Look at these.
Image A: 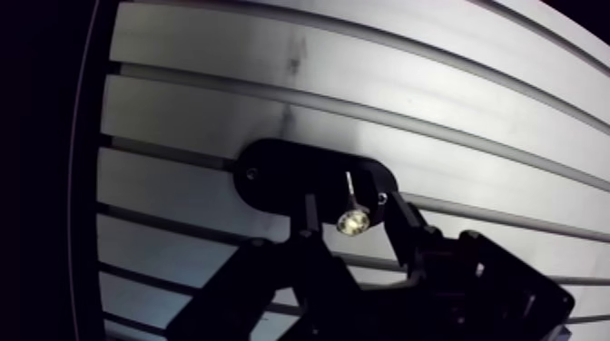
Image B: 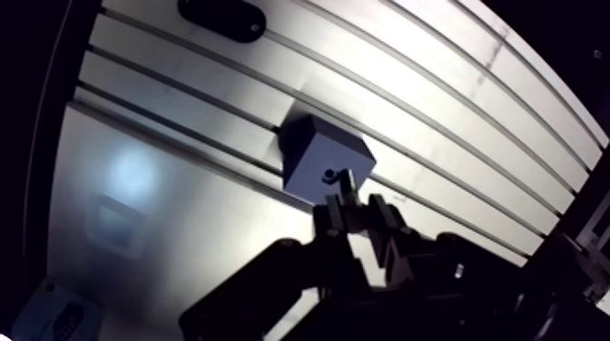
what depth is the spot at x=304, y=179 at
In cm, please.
about 36.3 cm
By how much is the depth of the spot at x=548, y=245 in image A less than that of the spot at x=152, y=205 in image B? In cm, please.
20.2 cm
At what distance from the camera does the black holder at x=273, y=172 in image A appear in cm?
about 20.8 cm
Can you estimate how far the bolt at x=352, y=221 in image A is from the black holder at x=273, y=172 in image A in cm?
about 6.0 cm
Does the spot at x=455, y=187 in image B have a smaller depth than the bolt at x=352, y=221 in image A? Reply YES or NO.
NO
